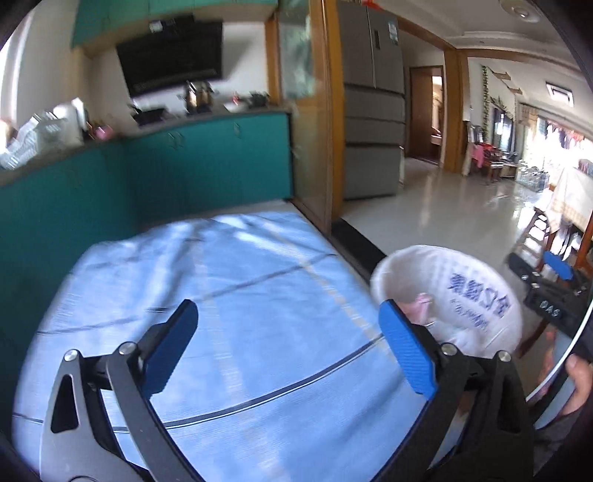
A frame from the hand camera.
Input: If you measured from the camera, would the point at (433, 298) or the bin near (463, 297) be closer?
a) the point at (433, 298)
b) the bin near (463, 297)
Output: b
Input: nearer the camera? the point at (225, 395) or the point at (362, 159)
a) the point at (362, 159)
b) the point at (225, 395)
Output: b
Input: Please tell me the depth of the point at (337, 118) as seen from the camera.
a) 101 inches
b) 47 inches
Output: b
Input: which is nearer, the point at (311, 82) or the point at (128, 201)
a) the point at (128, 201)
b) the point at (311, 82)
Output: b
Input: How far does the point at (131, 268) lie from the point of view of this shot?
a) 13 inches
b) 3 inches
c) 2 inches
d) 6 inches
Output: a
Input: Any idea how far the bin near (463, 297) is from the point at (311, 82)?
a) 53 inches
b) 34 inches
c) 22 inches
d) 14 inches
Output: a
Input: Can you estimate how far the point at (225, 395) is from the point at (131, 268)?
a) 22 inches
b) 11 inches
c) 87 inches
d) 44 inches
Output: b
